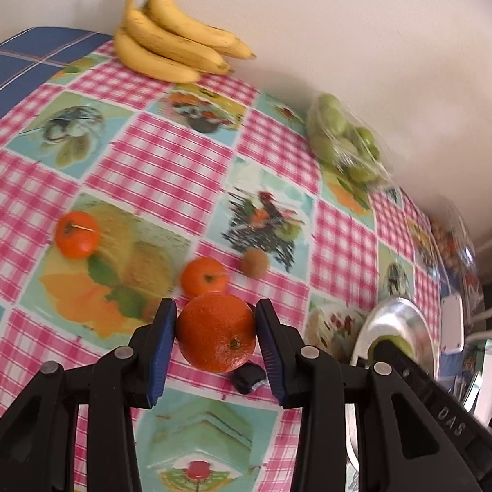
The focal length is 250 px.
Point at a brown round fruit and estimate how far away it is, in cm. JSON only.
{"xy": [254, 262], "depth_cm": 21.6}
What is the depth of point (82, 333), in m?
0.163
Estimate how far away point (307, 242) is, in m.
0.273
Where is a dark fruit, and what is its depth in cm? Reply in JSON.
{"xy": [246, 376], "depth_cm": 17.3}
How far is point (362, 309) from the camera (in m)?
0.264
